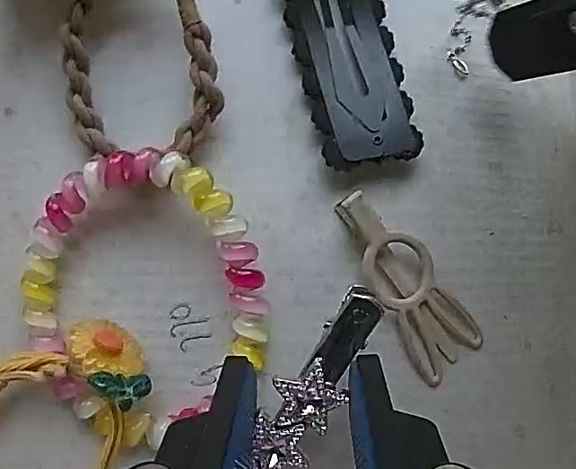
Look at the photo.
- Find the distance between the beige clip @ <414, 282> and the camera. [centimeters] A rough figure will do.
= 15
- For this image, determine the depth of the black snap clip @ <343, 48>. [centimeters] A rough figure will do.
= 14
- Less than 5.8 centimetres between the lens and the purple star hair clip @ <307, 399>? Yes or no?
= No
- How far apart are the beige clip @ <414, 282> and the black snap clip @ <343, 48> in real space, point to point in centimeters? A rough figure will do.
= 7
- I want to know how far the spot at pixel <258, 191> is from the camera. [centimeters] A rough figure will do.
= 14
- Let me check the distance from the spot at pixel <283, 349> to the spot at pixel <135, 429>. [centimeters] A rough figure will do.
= 4
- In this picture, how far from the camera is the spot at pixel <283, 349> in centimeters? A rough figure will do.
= 14
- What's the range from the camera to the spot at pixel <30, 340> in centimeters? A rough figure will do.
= 13
